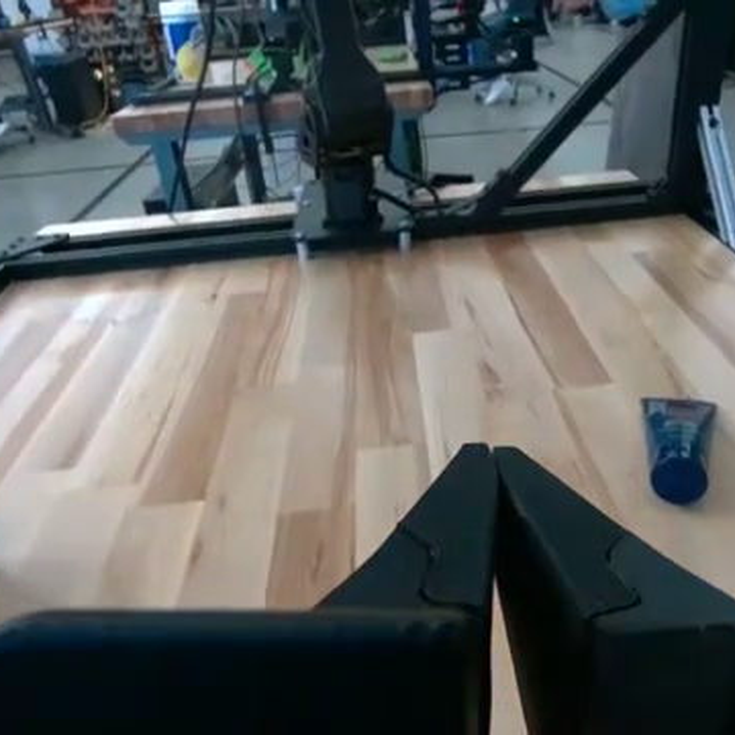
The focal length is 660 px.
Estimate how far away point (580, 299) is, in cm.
56.7
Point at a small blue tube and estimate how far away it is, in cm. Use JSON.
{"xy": [676, 417], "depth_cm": 39.1}
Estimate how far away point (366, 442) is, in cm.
42.0
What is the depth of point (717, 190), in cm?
64.6
